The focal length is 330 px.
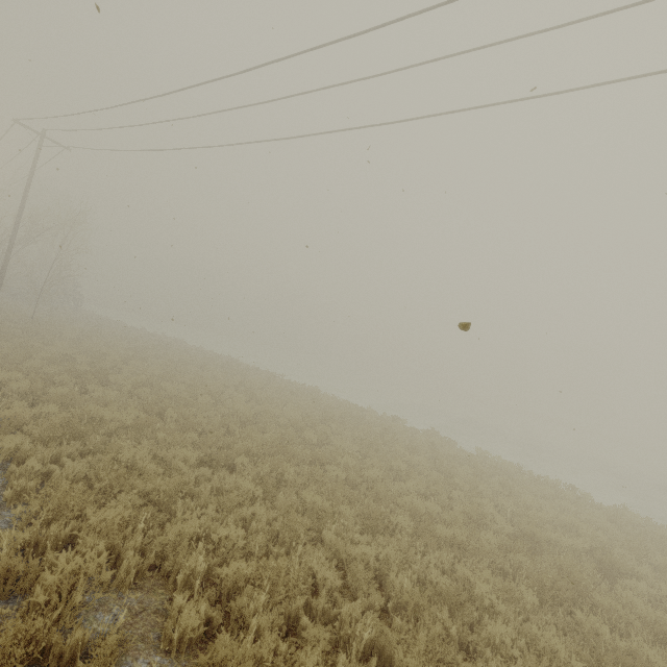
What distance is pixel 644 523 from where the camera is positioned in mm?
11781

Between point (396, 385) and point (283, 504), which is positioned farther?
point (396, 385)

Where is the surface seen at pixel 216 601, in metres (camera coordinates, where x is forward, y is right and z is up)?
(4.54, -1.60, -3.66)

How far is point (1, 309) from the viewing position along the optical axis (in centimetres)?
2127

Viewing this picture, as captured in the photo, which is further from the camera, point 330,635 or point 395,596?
point 395,596

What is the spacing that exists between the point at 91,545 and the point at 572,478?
74.6ft

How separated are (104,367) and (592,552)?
17.7 meters

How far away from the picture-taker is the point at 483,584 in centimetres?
541

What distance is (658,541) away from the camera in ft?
33.3

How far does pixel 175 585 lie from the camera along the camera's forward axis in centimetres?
457

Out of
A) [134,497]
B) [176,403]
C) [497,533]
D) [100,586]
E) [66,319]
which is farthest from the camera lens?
[66,319]

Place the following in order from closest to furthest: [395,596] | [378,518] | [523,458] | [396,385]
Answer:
[395,596] → [378,518] → [523,458] → [396,385]

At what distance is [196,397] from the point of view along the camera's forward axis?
13055 millimetres

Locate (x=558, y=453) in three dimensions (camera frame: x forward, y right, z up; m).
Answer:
(25.86, 17.41, -9.33)

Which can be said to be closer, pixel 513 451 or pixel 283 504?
pixel 283 504

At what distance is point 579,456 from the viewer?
27.2 m

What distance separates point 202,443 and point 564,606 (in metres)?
8.36

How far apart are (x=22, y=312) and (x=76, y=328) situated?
6144 mm

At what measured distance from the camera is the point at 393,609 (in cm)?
505
